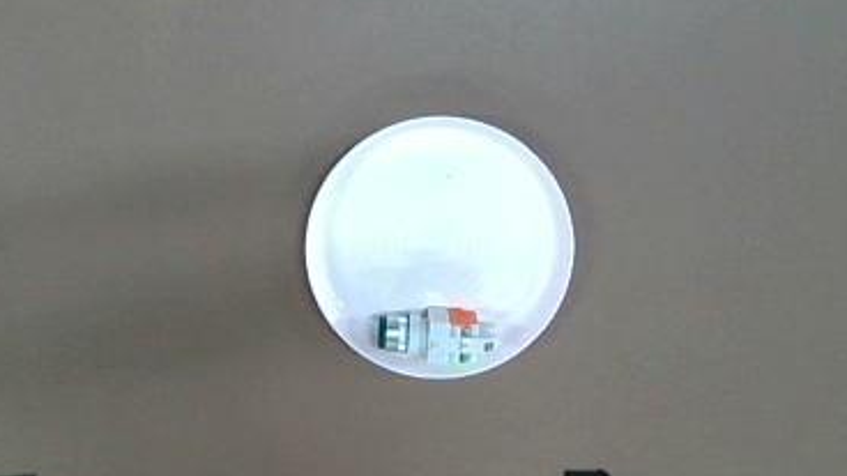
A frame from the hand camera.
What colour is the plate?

White

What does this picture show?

It shows a small grey, metallic and orange component lying on a round white plate on a plain grey-brown surface.

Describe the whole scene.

A round white plate sits on a plain grey-brown surface, seen from above. Near the plate's lower edge lies a small component with a shiny metallic end, a pale grey body and an orange part. Small dark shapes poke in at the bottom edge of the view.

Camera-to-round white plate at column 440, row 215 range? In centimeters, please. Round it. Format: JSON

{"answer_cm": 62}

